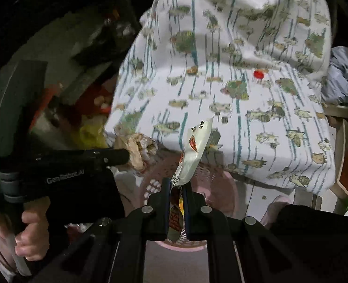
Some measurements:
[INFO] farther target (the basket located at (213,174), point (282,97)): The basket located at (213,174).
[INFO] camera range gap point (275,199) over point (229,69): 2.7 inches.
[INFO] point (215,97) depth estimate: 11.5 inches.
[INFO] range to point (143,47): 13.8 inches.
[INFO] point (205,45) distance from lens: 11.8 inches.
[INFO] point (182,145) depth: 10.2 inches.
[INFO] direct distance the basket located at (213,174)–point (282,97): 10.6 inches.
